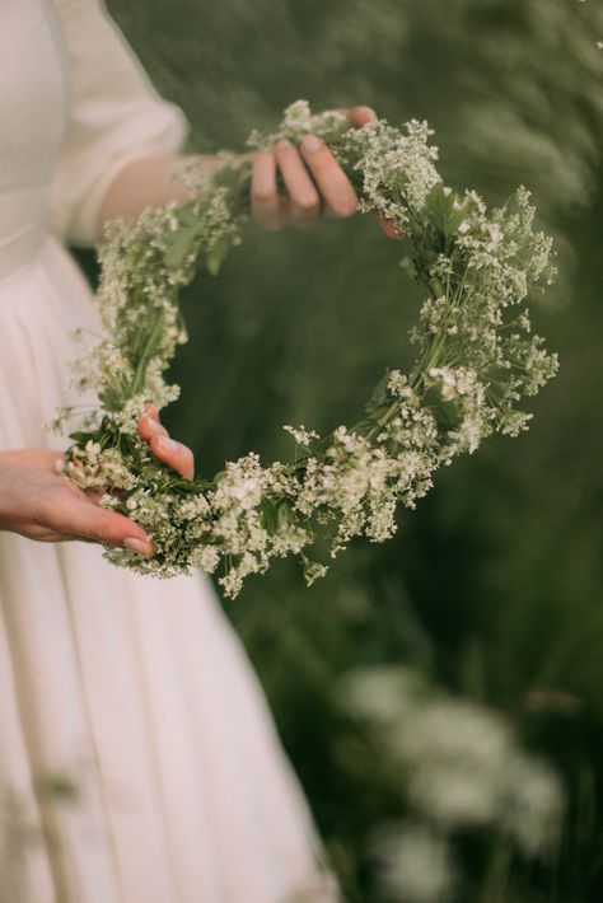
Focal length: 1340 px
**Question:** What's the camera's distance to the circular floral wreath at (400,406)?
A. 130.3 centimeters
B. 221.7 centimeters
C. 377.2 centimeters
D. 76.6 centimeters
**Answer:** D

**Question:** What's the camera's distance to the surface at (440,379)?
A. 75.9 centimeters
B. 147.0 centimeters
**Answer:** A

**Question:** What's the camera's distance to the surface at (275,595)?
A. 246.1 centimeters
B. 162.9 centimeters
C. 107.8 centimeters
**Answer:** C

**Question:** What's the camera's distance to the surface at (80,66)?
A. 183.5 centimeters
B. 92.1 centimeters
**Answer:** B

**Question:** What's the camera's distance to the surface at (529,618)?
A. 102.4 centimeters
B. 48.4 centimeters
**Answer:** A

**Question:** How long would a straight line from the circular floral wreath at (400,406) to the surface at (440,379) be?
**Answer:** 2.8 centimeters

